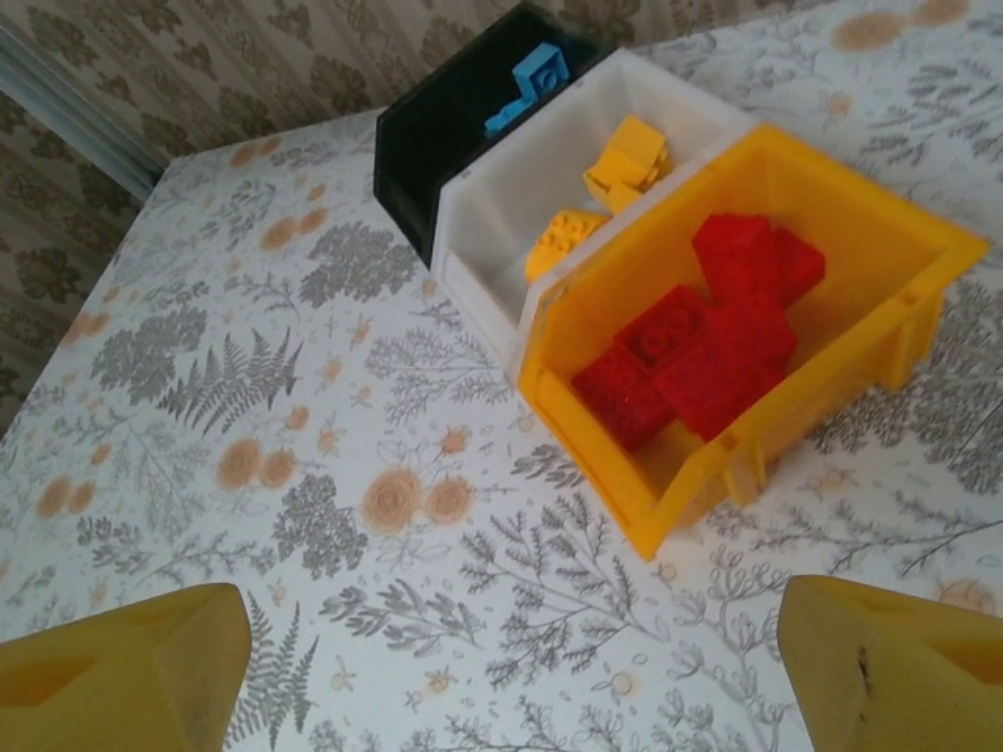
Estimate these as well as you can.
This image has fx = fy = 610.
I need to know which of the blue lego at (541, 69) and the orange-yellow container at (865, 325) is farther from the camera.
the blue lego

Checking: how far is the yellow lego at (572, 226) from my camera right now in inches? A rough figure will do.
15 inches

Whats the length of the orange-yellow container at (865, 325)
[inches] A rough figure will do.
7 inches

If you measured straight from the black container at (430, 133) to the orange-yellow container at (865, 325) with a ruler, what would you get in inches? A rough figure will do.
14 inches

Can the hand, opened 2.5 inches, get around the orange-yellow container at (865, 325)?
no

